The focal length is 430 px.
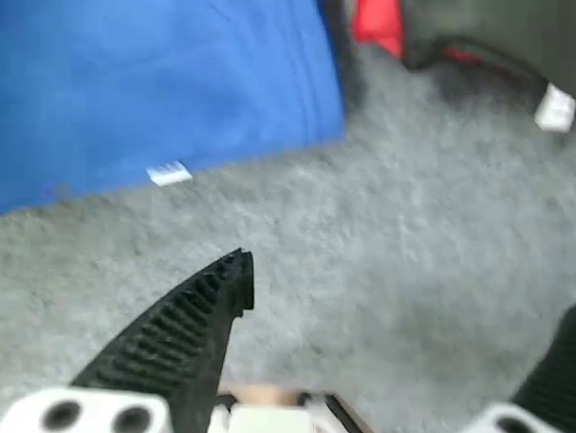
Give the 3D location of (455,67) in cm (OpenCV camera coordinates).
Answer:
(7.2, -6.5, 18.8)

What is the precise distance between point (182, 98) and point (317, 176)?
72mm

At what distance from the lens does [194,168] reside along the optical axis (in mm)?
201

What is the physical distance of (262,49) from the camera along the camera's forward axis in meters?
0.18

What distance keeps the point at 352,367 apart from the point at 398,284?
52 millimetres

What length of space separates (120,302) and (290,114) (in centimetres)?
13.5

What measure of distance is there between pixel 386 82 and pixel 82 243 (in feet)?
0.56

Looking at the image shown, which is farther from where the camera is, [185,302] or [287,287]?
[287,287]

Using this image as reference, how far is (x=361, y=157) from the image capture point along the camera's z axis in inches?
7.94

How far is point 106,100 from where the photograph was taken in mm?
192

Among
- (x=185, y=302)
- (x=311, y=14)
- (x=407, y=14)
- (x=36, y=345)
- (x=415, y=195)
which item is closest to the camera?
(x=185, y=302)

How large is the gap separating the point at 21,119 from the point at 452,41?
18.5 cm

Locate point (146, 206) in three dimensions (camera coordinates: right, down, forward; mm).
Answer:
(-71, -5, 214)

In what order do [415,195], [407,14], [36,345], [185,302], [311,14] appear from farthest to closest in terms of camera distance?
1. [36,345]
2. [415,195]
3. [311,14]
4. [407,14]
5. [185,302]

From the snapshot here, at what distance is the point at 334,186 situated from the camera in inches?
8.12

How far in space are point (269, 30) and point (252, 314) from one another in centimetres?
13.8

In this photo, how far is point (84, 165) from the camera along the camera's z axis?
0.661ft

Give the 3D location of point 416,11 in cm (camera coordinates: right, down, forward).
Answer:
(4.1, -6.6, 13.9)

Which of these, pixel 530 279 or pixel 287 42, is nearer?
pixel 287 42

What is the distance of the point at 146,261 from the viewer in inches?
8.75

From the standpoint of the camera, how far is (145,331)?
0.316ft

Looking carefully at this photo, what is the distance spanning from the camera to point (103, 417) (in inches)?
2.86
